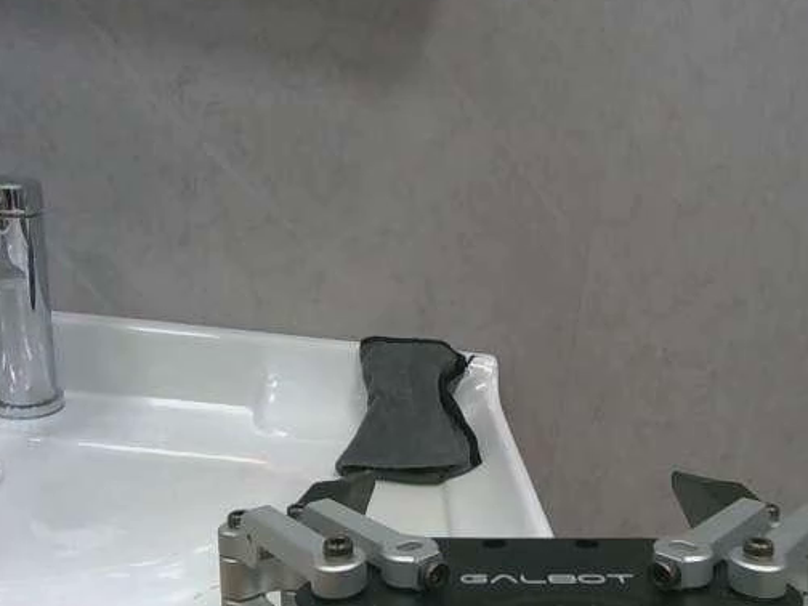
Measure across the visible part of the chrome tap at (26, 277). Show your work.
True size ≈ 18.9 cm
Endpoints: (26, 180), (26, 417)
Size in the image = 417 − 180 = 237 px
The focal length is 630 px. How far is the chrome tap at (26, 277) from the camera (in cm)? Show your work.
Depth = focal length × true size ÷ size in the image = 630 × 18.9 ÷ 237 = 50.2 cm
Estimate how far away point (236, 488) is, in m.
0.481
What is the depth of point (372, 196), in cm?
57.1
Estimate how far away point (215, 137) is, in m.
0.539
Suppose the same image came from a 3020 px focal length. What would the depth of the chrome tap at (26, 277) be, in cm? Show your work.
Depth = focal length × true size ÷ size in the image = 3020 × 18.9 ÷ 237 = 240.8 cm
